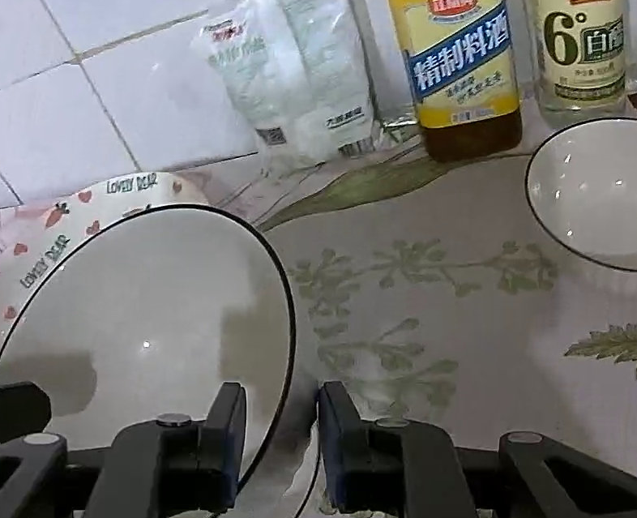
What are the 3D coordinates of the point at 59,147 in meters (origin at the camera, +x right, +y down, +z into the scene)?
(-0.242, -0.105, 0.523)

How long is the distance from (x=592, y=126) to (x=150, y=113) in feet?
1.152

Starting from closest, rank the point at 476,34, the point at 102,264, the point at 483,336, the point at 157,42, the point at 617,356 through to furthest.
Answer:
1. the point at 102,264
2. the point at 617,356
3. the point at 483,336
4. the point at 476,34
5. the point at 157,42

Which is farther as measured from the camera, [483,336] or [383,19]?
[383,19]

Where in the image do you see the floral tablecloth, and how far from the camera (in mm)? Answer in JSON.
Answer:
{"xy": [448, 284], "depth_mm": 357}

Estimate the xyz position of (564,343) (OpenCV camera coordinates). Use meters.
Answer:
(0.135, 0.046, 0.308)

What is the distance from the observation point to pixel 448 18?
0.349m

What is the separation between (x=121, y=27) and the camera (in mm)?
430

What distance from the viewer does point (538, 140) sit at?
0.420 meters

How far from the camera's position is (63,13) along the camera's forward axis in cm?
41.9

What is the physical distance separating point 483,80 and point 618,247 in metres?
0.141

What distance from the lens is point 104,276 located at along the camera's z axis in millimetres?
191

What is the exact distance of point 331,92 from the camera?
420mm

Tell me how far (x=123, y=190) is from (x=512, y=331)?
305mm

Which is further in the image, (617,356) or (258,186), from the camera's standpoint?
(258,186)

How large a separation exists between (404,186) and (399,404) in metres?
0.171

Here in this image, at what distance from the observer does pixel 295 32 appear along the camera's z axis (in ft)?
1.312

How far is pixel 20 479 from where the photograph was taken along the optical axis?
7.2 cm

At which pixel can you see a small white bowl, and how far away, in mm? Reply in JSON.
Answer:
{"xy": [626, 194], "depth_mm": 333}
